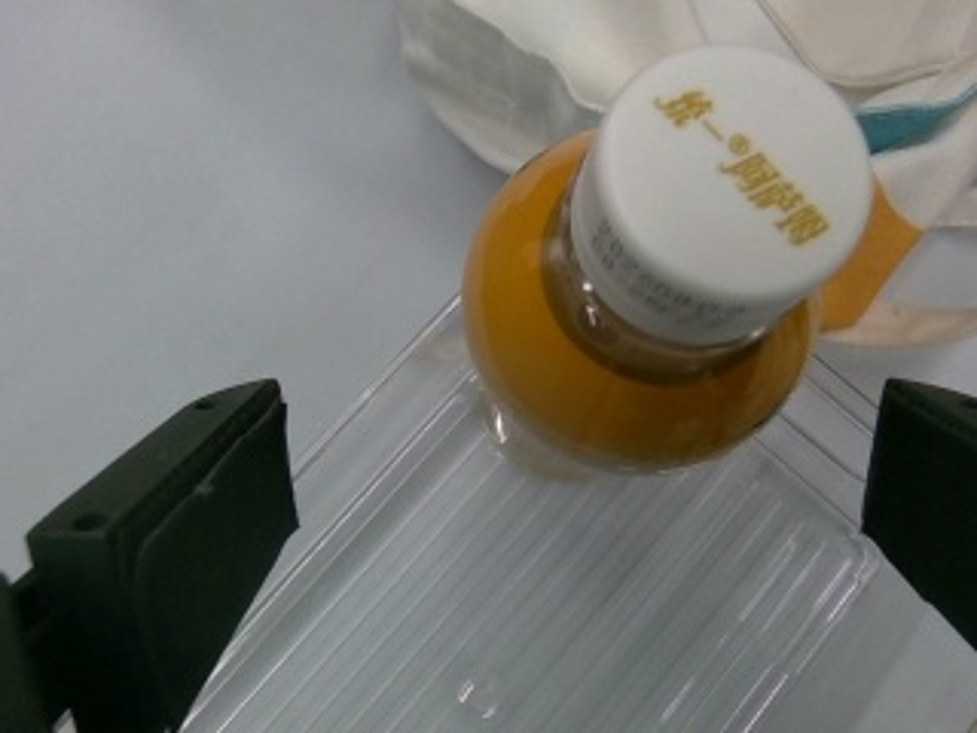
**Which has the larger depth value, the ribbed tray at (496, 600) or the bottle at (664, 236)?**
ribbed tray

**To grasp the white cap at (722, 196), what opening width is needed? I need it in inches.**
1.3

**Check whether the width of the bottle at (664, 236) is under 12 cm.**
Yep.

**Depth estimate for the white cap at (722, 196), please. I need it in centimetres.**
6.7

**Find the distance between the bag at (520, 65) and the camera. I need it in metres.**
0.169

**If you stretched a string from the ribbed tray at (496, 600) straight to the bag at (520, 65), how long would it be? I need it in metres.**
0.163

